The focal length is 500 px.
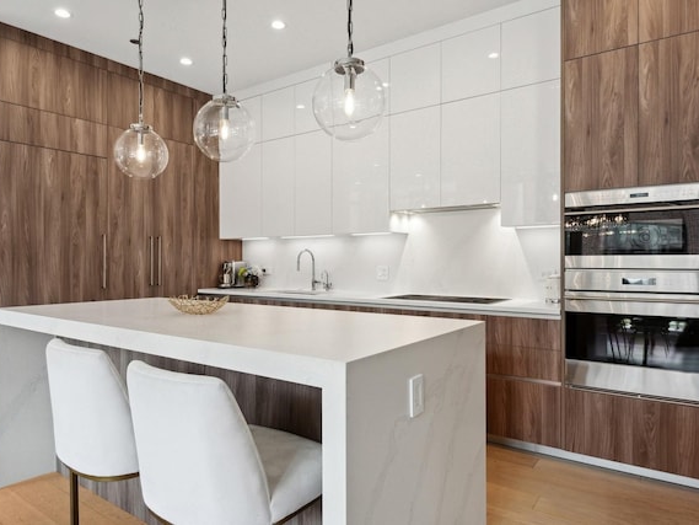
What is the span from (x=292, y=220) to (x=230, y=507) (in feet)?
10.9

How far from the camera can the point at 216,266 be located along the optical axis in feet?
16.5

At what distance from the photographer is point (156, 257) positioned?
446cm

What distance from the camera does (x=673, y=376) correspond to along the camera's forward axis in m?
2.59

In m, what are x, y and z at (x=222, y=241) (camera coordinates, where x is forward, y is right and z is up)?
(5.12, -1.30, 0.21)

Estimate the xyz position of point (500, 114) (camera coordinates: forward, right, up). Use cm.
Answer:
(333, 99, 97)

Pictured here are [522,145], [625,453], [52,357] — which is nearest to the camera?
[52,357]

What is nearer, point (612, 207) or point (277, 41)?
point (612, 207)

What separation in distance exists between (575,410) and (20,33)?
14.6 feet

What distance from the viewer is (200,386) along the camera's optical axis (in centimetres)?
123

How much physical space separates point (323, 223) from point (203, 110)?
79.3 inches

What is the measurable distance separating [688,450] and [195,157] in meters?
4.35

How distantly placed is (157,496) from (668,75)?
297 cm

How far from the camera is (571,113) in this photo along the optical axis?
2908 millimetres

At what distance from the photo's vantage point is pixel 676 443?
2587 mm

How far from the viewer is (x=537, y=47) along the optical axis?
318 cm

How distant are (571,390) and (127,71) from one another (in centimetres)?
414

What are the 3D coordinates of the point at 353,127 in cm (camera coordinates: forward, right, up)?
(196, 1, 53)

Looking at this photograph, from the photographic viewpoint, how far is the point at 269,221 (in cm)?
460

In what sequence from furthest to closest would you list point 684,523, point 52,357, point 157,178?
point 157,178
point 684,523
point 52,357

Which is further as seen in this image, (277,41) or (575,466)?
(277,41)

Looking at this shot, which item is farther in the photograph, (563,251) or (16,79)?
(16,79)

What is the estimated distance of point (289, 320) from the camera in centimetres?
204
